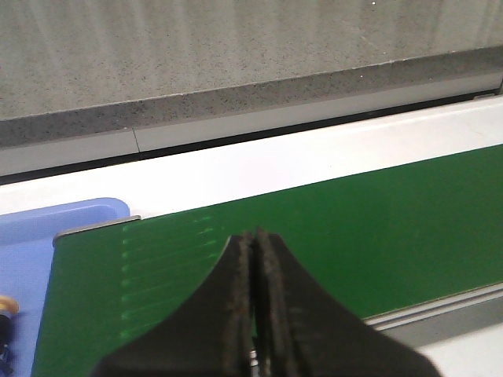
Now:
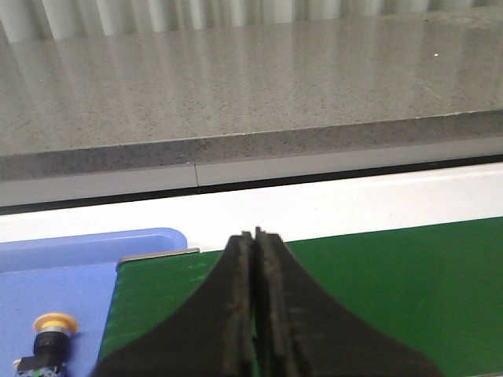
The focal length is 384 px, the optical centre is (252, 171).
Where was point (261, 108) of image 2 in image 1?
[199, 66]
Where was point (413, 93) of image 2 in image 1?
[350, 44]
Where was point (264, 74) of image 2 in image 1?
[201, 29]
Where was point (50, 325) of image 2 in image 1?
out of view
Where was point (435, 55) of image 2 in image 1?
[373, 3]
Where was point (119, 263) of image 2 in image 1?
[55, 238]
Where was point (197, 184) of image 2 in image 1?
[138, 149]
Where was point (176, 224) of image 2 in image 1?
[117, 193]
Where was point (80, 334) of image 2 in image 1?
[22, 314]
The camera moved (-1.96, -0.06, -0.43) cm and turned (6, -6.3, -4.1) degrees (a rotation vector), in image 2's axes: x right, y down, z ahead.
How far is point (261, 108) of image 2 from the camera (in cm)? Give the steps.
In image 1: (199, 66)
Lens distortion: small
Corrected for the turn = (199, 66) rotated by (-6, 6.3, 4.1) degrees = (248, 107)
Shift in x = 248 - 261 = -13 px
Pixels from centre = 248 - 252 = -4 px
Depth = (focal length * move right - pixels from centre * move ahead) / shift = (384 * (-1.96) - (-4) * (-0.43)) / (-13) = (-752.64 - 1.72) / (-13) = -754.36 / (-13) = 58.0 cm
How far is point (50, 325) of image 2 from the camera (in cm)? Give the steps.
In image 1: out of view, so can't triangulate
Depth by eye ≈ 35.7 cm
